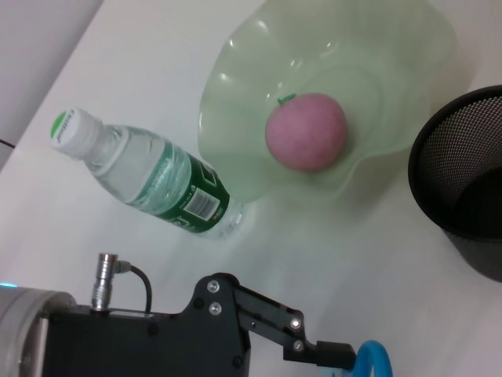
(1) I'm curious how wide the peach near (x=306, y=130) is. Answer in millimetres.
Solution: 65 millimetres.
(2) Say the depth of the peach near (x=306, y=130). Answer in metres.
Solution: 0.361 metres.
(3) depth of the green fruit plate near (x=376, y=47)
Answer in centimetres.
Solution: 40.8 centimetres.
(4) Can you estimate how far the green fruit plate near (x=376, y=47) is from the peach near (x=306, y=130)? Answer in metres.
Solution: 0.111 metres.
